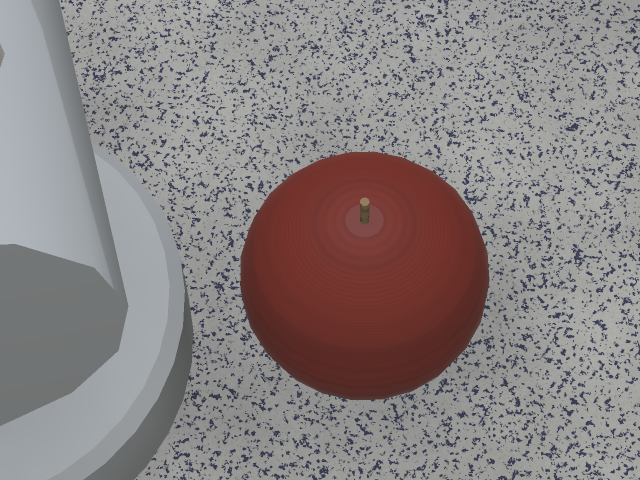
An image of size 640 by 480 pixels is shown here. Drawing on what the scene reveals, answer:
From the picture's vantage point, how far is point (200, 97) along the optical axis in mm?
535

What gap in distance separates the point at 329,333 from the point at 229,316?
0.069 metres

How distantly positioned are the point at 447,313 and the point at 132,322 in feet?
0.293

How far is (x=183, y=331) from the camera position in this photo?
46.3 centimetres

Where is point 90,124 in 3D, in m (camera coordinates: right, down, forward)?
(-0.075, -0.038, 0.531)

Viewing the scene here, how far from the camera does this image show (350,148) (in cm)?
52.4

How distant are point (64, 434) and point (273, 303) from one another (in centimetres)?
6.7

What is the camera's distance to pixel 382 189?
0.443 metres

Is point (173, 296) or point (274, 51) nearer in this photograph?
point (173, 296)

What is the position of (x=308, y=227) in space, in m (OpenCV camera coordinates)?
(-0.003, -0.003, 0.439)

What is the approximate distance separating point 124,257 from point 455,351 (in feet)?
0.324

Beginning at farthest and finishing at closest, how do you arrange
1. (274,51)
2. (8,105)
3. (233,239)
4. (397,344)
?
(274,51), (233,239), (397,344), (8,105)

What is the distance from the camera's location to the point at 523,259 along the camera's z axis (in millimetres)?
504

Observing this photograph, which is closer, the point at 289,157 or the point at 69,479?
the point at 69,479

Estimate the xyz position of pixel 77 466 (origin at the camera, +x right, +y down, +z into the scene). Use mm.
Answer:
(-65, 61, 439)

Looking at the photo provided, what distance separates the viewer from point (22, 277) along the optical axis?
0.348m

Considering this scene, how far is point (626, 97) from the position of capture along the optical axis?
0.531 m

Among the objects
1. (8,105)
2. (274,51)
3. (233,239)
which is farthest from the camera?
(274,51)

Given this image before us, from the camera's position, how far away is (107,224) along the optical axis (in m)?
0.380

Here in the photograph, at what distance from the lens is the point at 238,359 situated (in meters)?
0.490

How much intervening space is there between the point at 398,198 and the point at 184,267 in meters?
0.092
